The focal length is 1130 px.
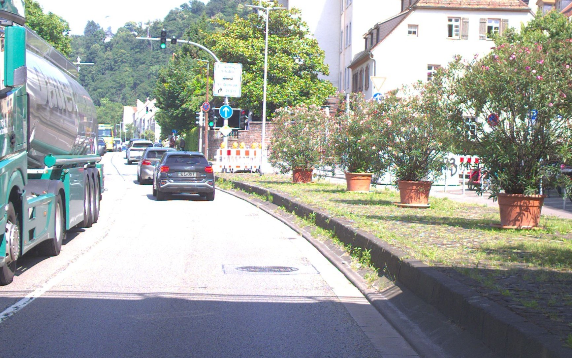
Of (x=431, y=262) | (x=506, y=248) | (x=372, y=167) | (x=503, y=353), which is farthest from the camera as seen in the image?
(x=372, y=167)

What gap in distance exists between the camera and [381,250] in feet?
48.5

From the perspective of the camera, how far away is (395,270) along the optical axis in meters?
13.2

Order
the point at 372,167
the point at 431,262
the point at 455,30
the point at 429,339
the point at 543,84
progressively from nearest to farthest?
1. the point at 429,339
2. the point at 431,262
3. the point at 543,84
4. the point at 372,167
5. the point at 455,30

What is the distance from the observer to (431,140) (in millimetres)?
25109

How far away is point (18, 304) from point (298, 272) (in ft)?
14.5

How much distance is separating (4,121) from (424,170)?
564 inches

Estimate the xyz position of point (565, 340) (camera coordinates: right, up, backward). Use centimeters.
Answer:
(176, -100, -712)

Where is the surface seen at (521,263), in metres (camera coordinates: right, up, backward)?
(2.58, -0.92, -12.40)

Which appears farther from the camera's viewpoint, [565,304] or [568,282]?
[568,282]

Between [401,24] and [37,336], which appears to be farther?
[401,24]

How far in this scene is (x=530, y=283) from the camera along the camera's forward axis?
10.4 meters

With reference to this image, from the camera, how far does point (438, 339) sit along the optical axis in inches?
366

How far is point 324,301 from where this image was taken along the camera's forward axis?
12153 mm

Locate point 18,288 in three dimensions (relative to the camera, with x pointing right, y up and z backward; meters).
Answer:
(-3.09, -1.25, -13.04)

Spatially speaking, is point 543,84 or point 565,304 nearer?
point 565,304

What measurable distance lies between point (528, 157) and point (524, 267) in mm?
6935

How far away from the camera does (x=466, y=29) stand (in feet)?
232

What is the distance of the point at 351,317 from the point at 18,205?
4416 millimetres

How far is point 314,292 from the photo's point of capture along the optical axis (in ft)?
42.6

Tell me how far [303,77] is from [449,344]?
6421 cm

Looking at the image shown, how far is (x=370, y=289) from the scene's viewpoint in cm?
1288

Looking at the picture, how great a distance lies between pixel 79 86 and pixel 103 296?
27.5 ft
